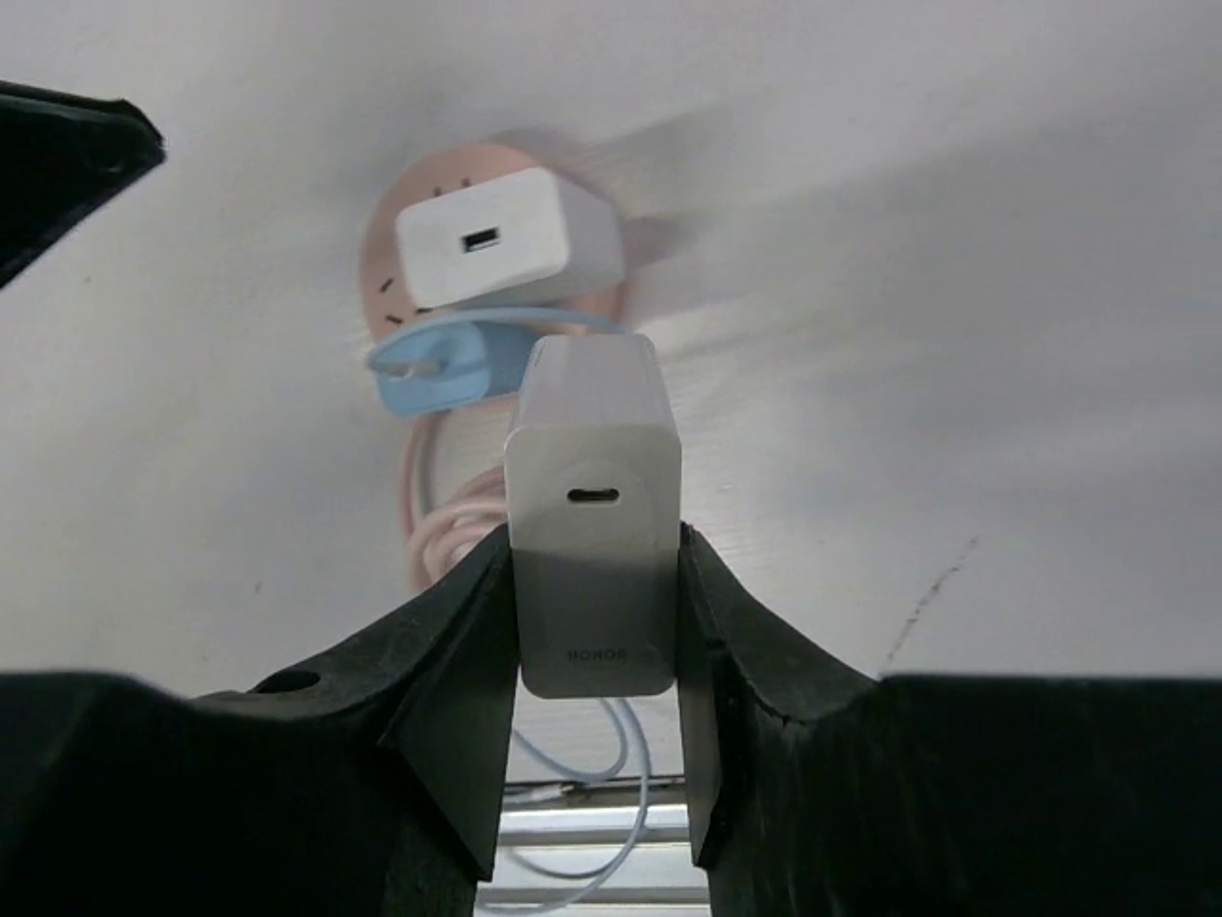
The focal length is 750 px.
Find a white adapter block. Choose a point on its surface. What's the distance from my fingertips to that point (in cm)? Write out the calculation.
Where the fingertips would meet: pixel (599, 548), depth ≈ 14.9 cm
White adapter block: pixel (592, 449), depth ≈ 11.8 cm
Forward = object depth − fingertip depth = 11.8 − 14.9 = -3.1 cm
Right of the fingertips ≈ 0.0 cm
Down from the fingertips ≈ -1.9 cm
Total distance = √(forward² + right² + down²) = √((-3.1)² + 0.0² + (-1.9)²) = 3.6 cm
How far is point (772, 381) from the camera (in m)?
0.28
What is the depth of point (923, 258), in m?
0.26
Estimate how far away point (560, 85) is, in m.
0.29
